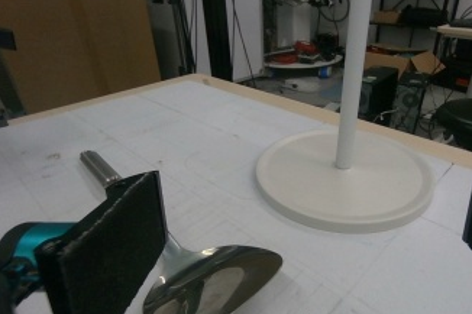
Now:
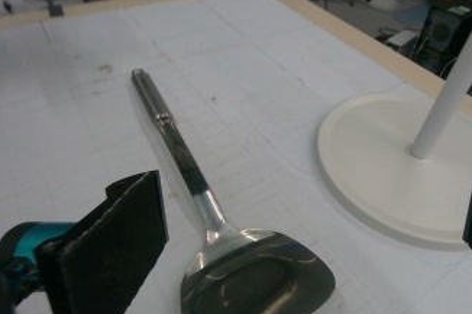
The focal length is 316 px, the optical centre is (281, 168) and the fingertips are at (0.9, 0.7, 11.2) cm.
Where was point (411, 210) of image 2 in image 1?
[345, 206]
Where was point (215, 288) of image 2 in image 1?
[177, 294]
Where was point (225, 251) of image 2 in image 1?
[184, 266]
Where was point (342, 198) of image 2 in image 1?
[285, 211]
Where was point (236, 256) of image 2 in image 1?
[196, 269]
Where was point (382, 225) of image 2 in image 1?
[323, 221]
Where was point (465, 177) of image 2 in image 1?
[385, 175]
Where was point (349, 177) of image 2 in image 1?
[288, 193]
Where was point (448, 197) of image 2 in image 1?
[374, 191]
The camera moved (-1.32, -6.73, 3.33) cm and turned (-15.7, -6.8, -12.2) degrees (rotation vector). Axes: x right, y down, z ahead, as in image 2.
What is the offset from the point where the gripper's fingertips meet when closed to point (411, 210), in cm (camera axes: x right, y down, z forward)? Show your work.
Match in image 1: (345, 206)
Lens distortion: small
With the camera's turn undone = (345, 206) rotated by (15.7, 6.8, 12.2) degrees = (385, 136)
Parallax in y = 136 − 210 = -74 px
Pixels from centre = 136 − 168 = -32 px
Depth = (focal length × move down − pixels from centre × move ahead) / parallax = (316 × (-6.73) − (-32) × 3.33) / (-74) = (-2126.68 − (-106.56)) / (-74) = -2020.12 / (-74) = 27.3 cm
Right of the camera ≈ 11.4 cm
Down from the camera ≈ 3.6 cm
From the fingertips = (right, down, depth) − fingertips = (11.4, 3.6, 27.3) − (0.9, 0.7, 11.2) = (10.5, 2.9, 16.1) cm
Between the fingers? no
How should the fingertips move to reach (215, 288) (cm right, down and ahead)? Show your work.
Match in image 1: (177, 294)
Lens distortion: small
With the camera's turn undone = (177, 294) rotated by (15.7, 6.8, 12.2) degrees = (209, 181)
Parallax in y = 181 − 288 = -107 px
Pixels from centre = 181 − 168 = 13 px
Depth = (focal length × move down − pixels from centre × move ahead) / parallax = (316 × (-6.73) − 13 × 3.33) / (-107) = (-2126.68 − 43.29) / (-107) = -2169.97 / (-107) = 20.3 cm
Right of the camera = (x − centre x) × depth / focal length = (215 − 281) × 20.3 / 316 = -4.2 cm
Down from the camera = (y − centre y) × depth / focal length = (288 − 168) × 20.3 / 316 = 7.7 cm
From the fingertips = (right, down, depth) − fingertips = (-4.2, 7.7, 20.3) − (0.9, 0.7, 11.2) = (-5.1, 7.0, 9.1) cm
Between the fingers? no
